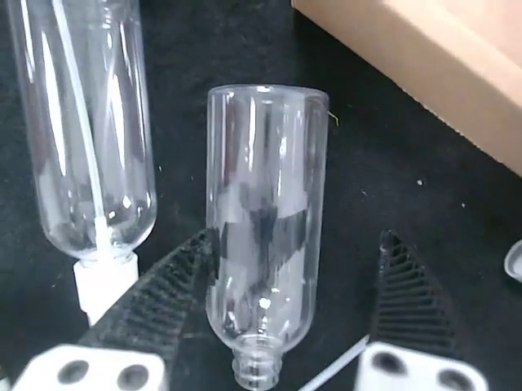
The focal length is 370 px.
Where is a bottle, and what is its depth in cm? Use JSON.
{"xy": [267, 129], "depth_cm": 11.3}
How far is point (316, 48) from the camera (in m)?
0.145
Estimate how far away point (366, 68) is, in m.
0.144
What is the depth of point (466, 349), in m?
0.080
